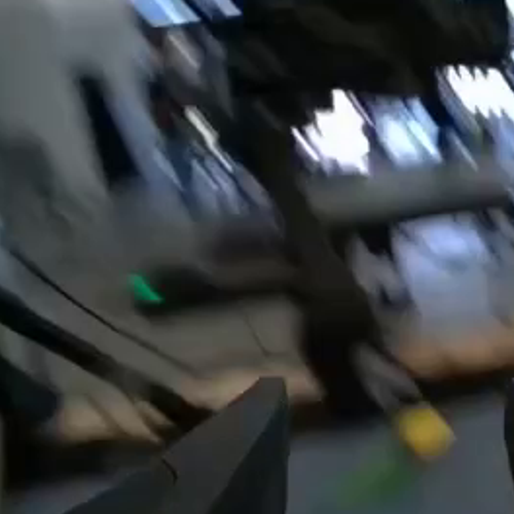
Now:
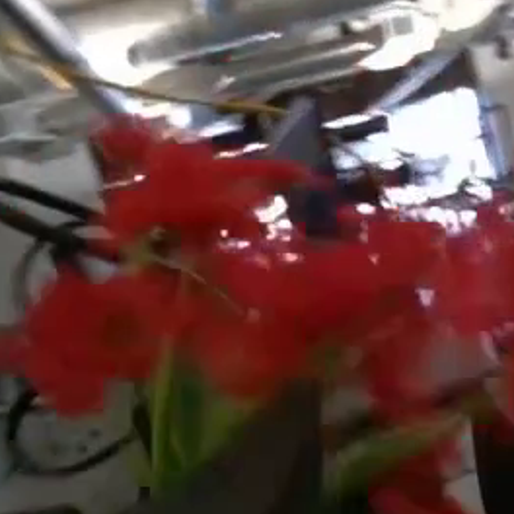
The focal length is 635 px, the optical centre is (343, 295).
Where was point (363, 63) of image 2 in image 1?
out of view
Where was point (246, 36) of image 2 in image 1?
out of view
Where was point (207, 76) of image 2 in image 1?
out of view
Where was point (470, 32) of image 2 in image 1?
out of view
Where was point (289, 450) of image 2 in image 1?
on the gripper
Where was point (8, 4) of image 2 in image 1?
out of view
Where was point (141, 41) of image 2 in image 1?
out of view
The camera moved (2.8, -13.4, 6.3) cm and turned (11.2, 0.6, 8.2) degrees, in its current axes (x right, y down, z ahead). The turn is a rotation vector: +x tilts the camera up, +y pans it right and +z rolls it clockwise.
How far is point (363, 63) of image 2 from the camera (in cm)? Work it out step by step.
Same point in image 1: out of view, so can't triangulate
Depth ≈ 535.9 cm
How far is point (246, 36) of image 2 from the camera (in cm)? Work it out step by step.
Same point in image 1: out of view, so can't triangulate
Depth ≈ 444.9 cm
